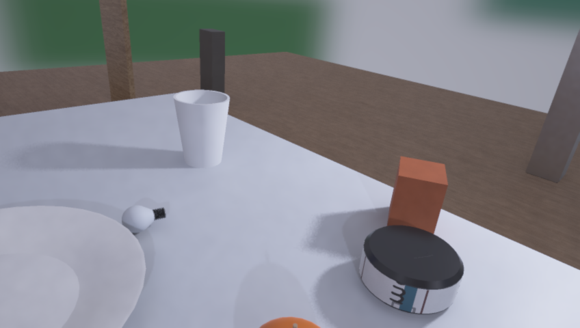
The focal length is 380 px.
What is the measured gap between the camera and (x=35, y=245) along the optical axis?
340 mm

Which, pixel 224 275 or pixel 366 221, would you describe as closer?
pixel 224 275

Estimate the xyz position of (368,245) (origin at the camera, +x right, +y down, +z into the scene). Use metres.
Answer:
(0.069, 0.072, 0.332)

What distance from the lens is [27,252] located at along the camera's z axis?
0.334 meters

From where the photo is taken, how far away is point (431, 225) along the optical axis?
40.0 centimetres

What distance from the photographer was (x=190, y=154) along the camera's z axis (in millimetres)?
513

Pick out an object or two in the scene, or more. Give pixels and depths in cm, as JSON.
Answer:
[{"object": "cup", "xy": [202, 126], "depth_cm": 48.8}, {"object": "bulb", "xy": [141, 217], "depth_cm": 36.7}, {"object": "can", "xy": [410, 269], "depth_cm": 30.7}, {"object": "block", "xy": [418, 194], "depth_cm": 39.1}]

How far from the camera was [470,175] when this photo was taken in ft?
7.827

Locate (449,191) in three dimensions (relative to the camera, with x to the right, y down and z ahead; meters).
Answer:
(0.909, 0.158, 2.157)

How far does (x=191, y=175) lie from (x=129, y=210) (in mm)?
135

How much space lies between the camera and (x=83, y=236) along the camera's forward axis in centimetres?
34.7

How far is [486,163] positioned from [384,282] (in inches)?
102.51

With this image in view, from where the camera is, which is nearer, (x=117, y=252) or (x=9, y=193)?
(x=117, y=252)

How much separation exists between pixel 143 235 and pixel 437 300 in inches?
10.86

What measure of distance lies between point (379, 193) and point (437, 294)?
8.23 inches

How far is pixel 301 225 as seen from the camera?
41.3 cm

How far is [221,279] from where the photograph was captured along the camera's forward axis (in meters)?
0.329
